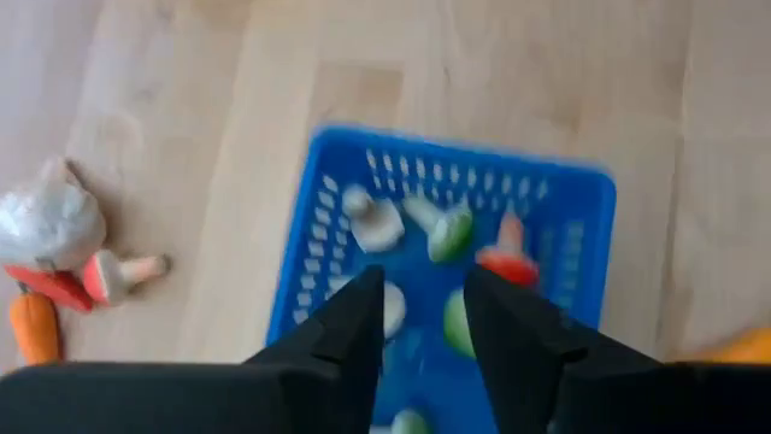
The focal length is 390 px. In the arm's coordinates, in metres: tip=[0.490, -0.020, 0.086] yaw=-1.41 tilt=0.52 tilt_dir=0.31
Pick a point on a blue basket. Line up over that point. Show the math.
Blue basket: pixel (558, 194)
Going straight down, the gripper lands at: (424, 287)
Offset right in the image ≈ 0.052 m
Offset up in the image ≈ 0.036 m
Image right, in the arm's axes = (cos(yaw), sin(yaw)) = (cos(-1.41), sin(-1.41)) = (0.160, -0.987)
Image up, in the arm's axes = (-sin(yaw), cos(yaw)) = (0.987, 0.160)
Move = offset right × image right + offset up × image up = 0.052 × (0.160, -0.987) + 0.036 × (0.987, 0.160) = (0.044, -0.046) m
Target = tip + move = (0.490, -0.020) + (0.044, -0.046) = (0.534, -0.066) m
Distance to move = √(0.044² + (-0.046)²) = 0.064 m
Lined up before the move (within 0.02 m)? 0.064 ≥ 0.02, so no
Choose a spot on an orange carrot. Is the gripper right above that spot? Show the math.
Orange carrot: pixel (33, 312)
Going straight down, the gripper lands at: (424, 287)
Offset right in the image ≈ -0.206 m
Offset up in the image ≈ -0.013 m
Image right, in the arm's axes = (cos(yaw), sin(yaw)) = (cos(-1.41), sin(-1.41)) = (0.160, -0.987)
Image up, in the arm's axes = (-sin(yaw), cos(yaw)) = (0.987, 0.160)
Move = offset right × image right + offset up × image up = -0.206 × (0.160, -0.987) + (-0.013) × (0.987, 0.160) = (-0.046, 0.201) m
Target = tip + move = (0.490, -0.020) + (-0.046, 0.201) = (0.444, 0.181) m
Distance to move = √((-0.046)² + 0.201²) = 0.206 m
Lined up (within 0.02 m)? 0.206 ≥ 0.02, so no
